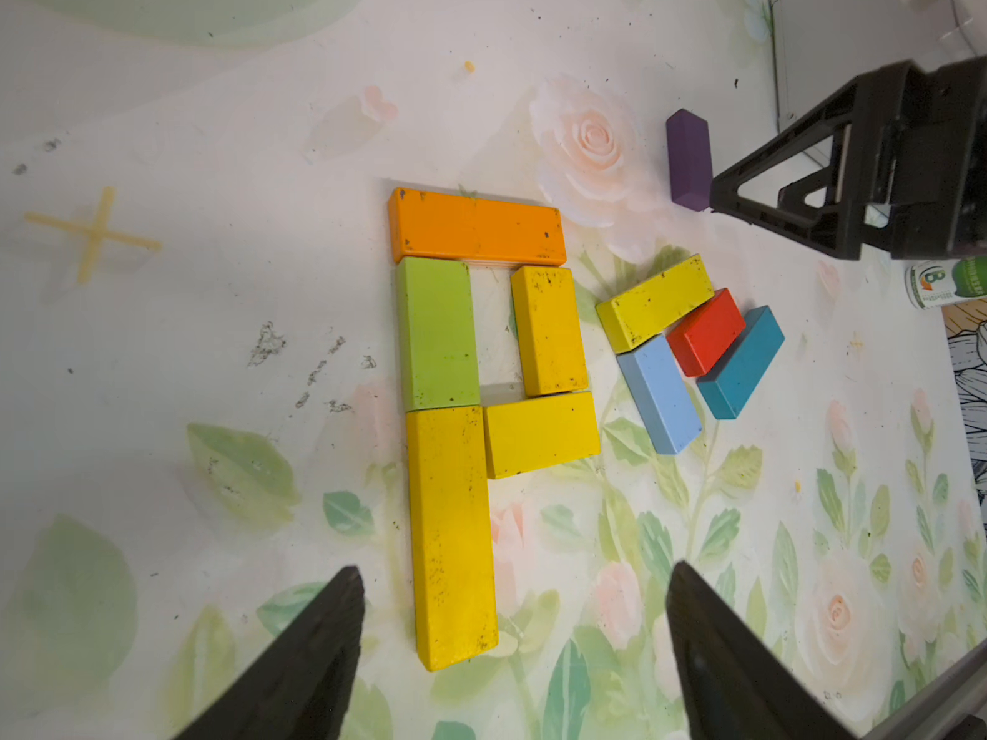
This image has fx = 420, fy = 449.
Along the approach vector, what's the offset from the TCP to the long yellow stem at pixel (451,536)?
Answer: 2.2 in
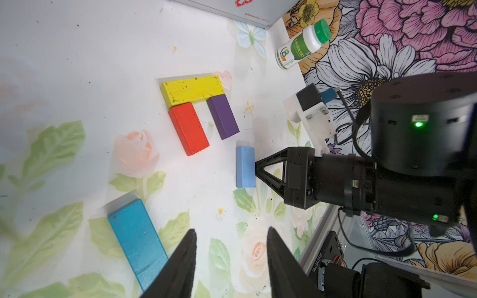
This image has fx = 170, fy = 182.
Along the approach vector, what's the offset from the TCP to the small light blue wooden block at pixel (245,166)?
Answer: 6.2 in
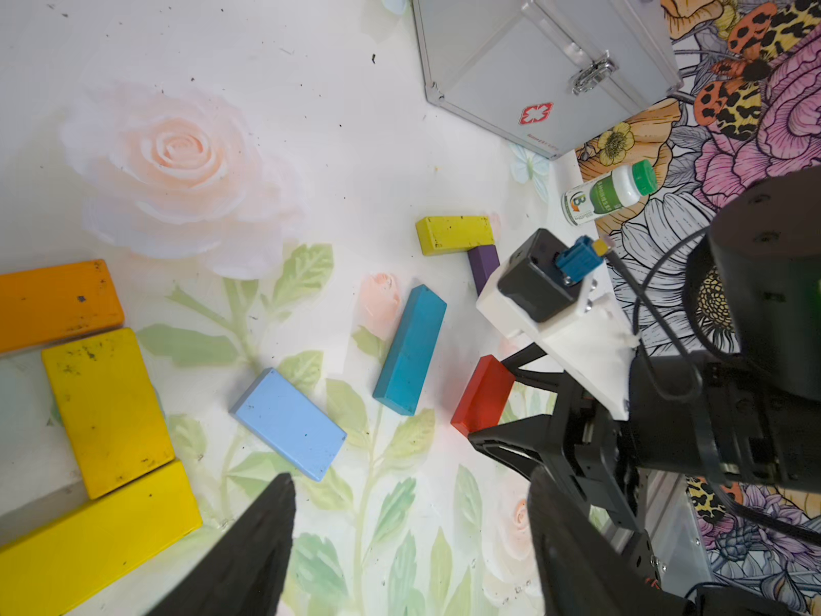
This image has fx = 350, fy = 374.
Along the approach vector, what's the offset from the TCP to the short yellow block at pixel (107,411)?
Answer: 1.9 in
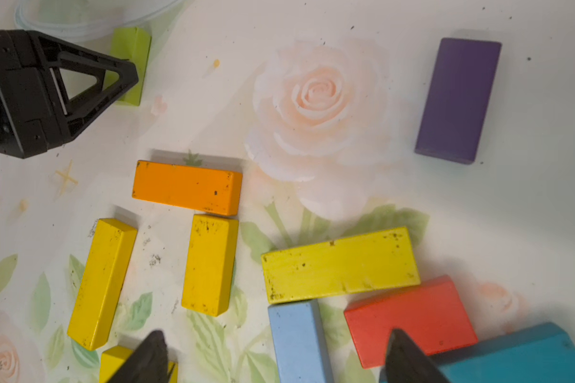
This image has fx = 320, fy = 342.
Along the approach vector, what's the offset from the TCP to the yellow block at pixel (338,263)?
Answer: 3.1 in
